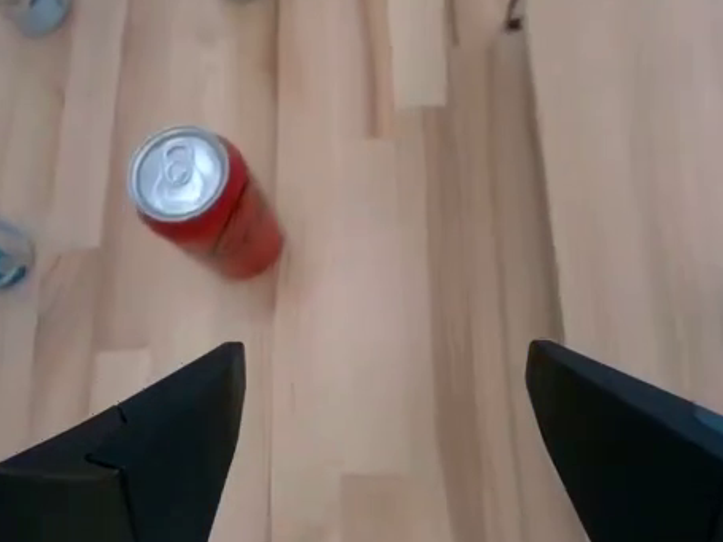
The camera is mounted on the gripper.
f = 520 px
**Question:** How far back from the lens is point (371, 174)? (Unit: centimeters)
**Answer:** 39.2 cm

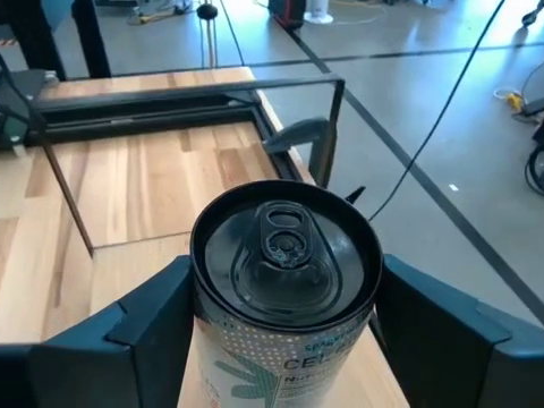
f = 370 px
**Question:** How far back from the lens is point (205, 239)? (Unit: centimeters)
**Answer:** 10.5 cm

